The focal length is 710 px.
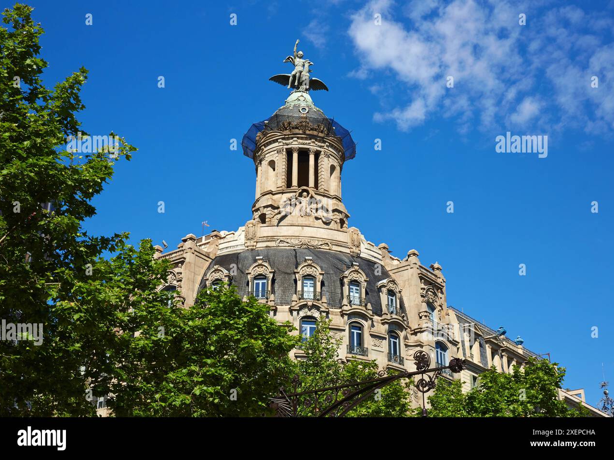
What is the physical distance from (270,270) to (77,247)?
34.5 metres

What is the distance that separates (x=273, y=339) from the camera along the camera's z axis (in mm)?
33311

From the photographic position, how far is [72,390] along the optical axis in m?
21.6

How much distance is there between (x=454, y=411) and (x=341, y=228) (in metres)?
24.0

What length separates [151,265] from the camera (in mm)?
28666

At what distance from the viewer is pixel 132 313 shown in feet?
94.1

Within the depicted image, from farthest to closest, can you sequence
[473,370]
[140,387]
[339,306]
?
1. [473,370]
2. [339,306]
3. [140,387]

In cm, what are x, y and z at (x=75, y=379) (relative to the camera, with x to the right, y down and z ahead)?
(-704, 454, 2165)

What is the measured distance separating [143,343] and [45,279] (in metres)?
6.47

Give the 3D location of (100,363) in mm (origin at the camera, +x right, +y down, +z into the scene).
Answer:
(-6763, 4374, 23321)

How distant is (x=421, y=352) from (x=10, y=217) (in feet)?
41.1

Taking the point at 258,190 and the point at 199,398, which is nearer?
the point at 199,398

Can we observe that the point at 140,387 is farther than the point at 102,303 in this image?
Yes

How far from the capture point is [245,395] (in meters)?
30.4

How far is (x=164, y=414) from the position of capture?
93.6 feet

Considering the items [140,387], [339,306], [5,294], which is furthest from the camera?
[339,306]

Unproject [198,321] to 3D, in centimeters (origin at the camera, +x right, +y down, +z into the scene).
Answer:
(-478, 403, 3129)

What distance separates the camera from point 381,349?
55.0 meters

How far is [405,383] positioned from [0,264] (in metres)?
36.4

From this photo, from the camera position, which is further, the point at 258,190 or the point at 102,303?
the point at 258,190

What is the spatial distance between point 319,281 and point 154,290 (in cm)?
2717

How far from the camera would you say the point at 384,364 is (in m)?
54.4

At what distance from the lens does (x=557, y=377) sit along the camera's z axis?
142ft
